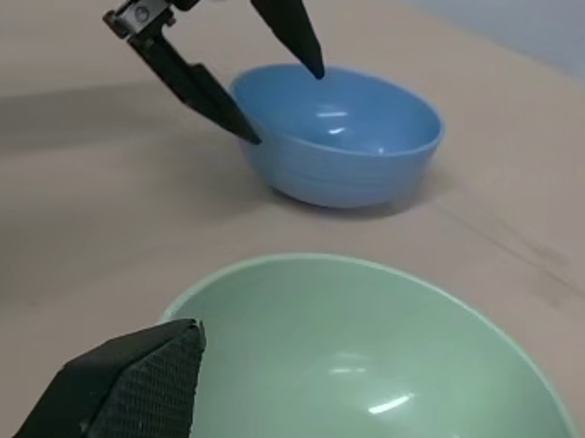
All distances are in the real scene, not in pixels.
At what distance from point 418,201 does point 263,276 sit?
0.210m

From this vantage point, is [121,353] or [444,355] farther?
[444,355]

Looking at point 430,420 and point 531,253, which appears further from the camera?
point 531,253

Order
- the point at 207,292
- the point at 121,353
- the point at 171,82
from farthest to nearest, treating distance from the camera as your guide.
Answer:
the point at 171,82, the point at 207,292, the point at 121,353

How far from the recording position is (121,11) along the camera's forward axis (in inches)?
11.80

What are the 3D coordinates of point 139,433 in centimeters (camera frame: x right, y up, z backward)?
(-1.7, -2.5, -7.8)

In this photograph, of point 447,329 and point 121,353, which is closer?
point 121,353

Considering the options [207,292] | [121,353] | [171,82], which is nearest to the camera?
[121,353]

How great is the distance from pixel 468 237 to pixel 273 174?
12.2cm

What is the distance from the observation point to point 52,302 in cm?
30.4

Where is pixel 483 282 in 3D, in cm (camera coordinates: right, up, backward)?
(10.5, -3.5, -36.1)

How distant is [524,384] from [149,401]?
18.1 cm

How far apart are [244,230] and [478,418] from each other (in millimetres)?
172

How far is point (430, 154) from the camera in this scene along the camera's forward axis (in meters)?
0.384

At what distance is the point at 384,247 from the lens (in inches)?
14.67

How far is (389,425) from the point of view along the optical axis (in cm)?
24.4

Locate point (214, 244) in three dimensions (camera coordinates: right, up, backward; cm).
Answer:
(-3.9, -1.4, -35.2)

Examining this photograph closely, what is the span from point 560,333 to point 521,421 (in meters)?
0.125

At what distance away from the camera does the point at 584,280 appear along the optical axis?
0.376 meters

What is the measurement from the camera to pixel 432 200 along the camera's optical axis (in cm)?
42.7

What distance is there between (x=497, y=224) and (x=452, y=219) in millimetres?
30

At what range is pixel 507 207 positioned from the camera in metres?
0.439

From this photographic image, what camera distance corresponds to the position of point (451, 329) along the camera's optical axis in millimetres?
247
